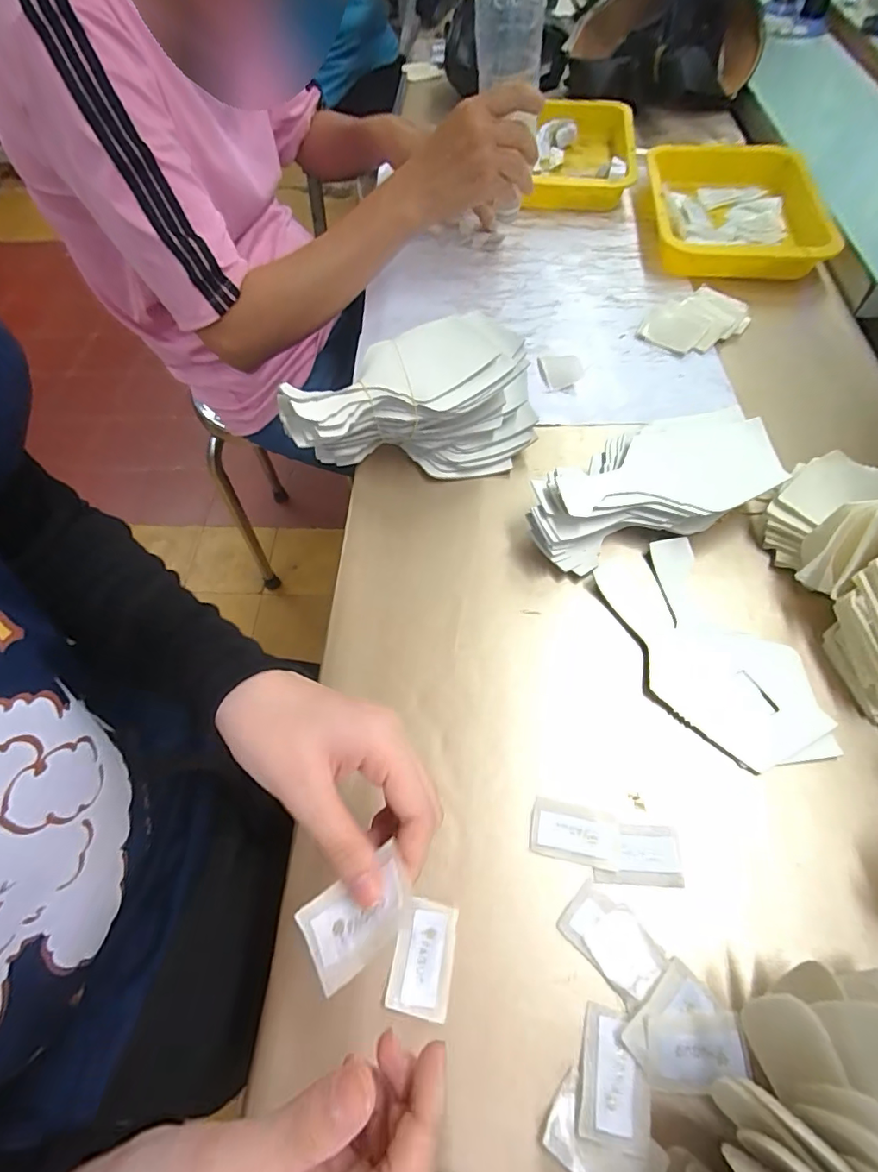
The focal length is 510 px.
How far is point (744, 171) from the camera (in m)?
0.587
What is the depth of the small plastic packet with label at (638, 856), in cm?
32.1
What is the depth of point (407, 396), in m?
0.424
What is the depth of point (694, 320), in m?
0.532
